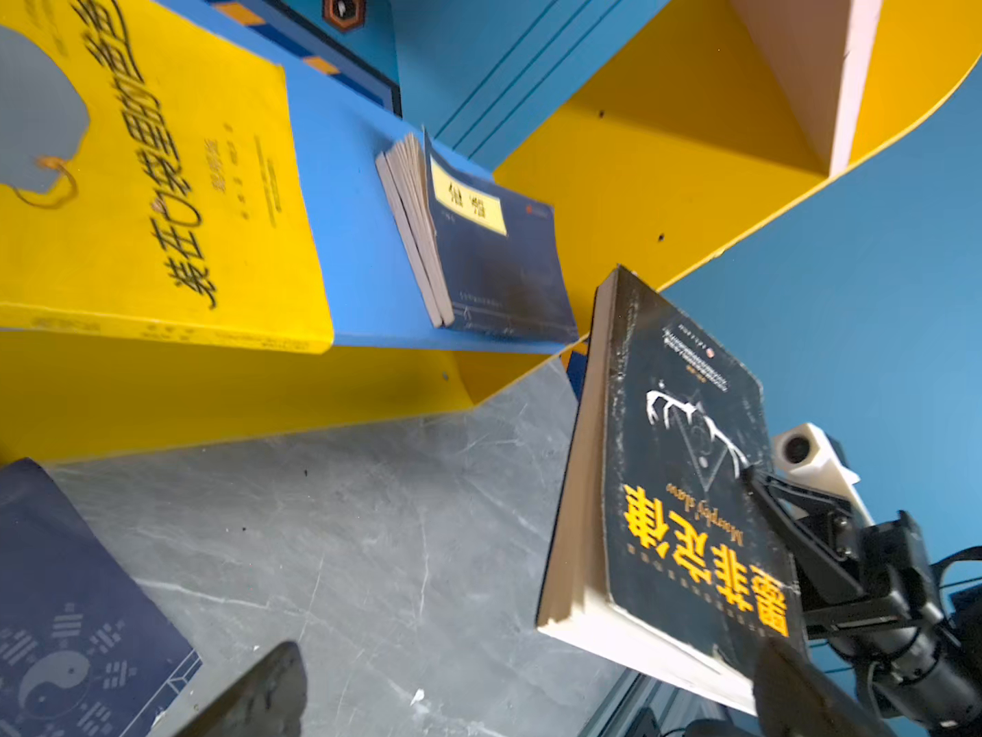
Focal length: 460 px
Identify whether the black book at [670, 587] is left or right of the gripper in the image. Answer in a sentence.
For alignment with the black book at [670, 587], the direction of travel is right.

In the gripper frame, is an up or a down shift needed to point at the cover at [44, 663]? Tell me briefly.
Move down.

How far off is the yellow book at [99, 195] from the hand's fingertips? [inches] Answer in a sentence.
The Euclidean distance from the gripper fingertips to the yellow book at [99, 195] is 7.9 inches.

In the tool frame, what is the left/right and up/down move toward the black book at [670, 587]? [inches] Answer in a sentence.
It's 2.3 inches to the right and 2.5 inches down in the gripper's frame.

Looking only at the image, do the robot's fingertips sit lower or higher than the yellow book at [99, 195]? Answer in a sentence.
In the image, the robot's fingertips appear lower than the yellow book at [99, 195].

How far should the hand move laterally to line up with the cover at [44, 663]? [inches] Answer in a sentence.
The left-right offset of the cover at [44, 663] with respect to the end effector is 8.2 inches to the left.

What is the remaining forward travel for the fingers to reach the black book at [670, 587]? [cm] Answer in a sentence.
The approach-axis offset between the TCP and the black book at [670, 587] is 7.8 centimetres.

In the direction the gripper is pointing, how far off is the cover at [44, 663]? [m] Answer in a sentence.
Measured along the approach axis, the fingertips are short of the cover at [44, 663] by 0.071 metres.

